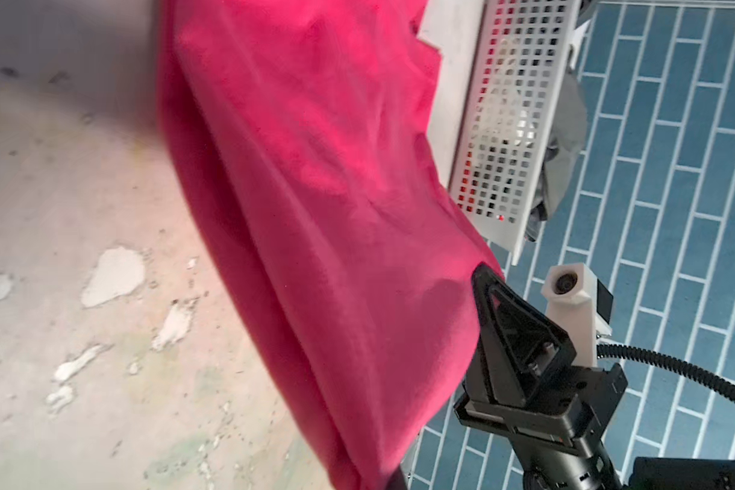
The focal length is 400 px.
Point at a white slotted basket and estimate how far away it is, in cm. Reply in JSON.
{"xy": [532, 0], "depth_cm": 46.7}
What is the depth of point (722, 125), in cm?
65.1
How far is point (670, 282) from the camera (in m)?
0.66
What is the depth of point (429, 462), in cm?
79.5
